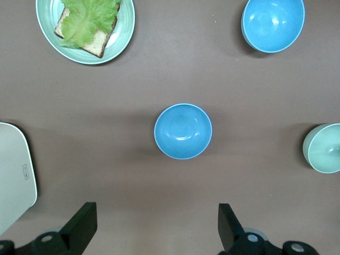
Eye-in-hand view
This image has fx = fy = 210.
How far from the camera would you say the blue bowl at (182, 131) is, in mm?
522

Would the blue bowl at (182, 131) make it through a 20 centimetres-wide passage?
Yes.

